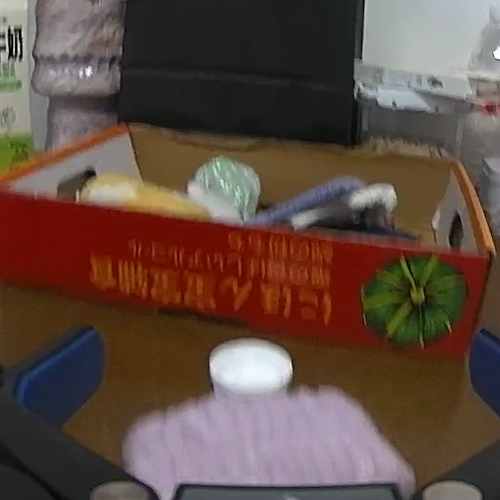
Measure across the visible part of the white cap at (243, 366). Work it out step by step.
Actual size ≈ 4.2 cm
Edges: (209, 366), (292, 366)
Apparent size = 292 − 209 = 83 px
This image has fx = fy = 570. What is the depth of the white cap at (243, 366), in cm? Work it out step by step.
Distance from the camera = focal length × actual size ÷ apparent size = 570 × 4.2 ÷ 83 = 28.8 cm
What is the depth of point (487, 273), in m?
0.295
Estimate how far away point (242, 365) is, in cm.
27.4
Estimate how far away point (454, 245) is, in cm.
41.5
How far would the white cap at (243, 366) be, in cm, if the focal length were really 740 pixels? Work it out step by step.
Distance from the camera = focal length × actual size ÷ apparent size = 740 × 4.2 ÷ 83 = 37.4 cm
